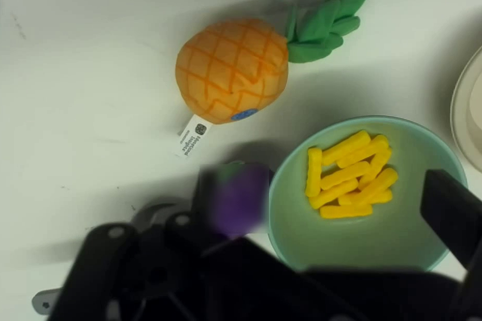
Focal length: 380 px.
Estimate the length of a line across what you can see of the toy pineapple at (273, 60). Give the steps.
True size ≈ 14.6 cm
Edges: (177, 83), (339, 46)
Size in the image = √((339 - 177)² + (83 - 46)²) = 166 px
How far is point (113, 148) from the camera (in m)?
0.40
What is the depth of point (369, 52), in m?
0.36
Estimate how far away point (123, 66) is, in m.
0.37
